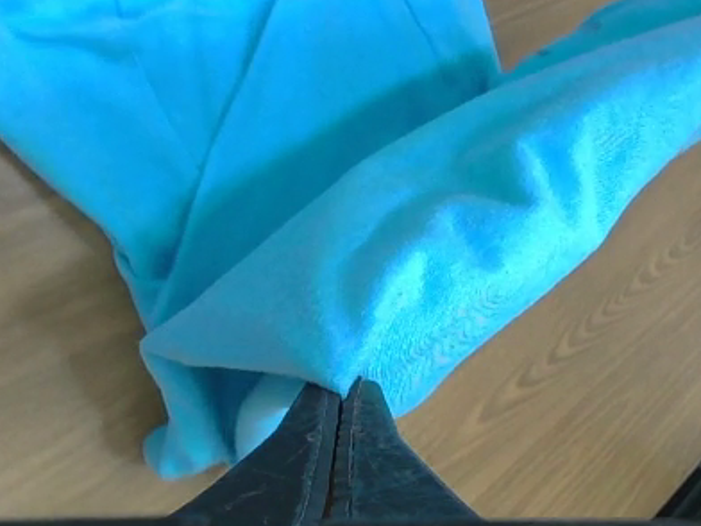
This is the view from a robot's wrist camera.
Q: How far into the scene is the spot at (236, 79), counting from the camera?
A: Somewhere near 27.4 centimetres.
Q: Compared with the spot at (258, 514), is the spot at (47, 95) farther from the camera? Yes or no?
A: Yes.
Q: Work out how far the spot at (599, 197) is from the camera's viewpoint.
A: 18.2 centimetres or so.
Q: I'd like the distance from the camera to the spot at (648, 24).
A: The depth is 23.7 centimetres.
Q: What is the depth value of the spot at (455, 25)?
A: That's 33.0 centimetres.
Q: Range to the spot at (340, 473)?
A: It's about 9.0 centimetres away.
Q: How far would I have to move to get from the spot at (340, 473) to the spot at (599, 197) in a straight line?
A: About 12.2 centimetres, straight-line.
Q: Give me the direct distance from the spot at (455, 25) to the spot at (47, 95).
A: It comes to 18.4 centimetres.
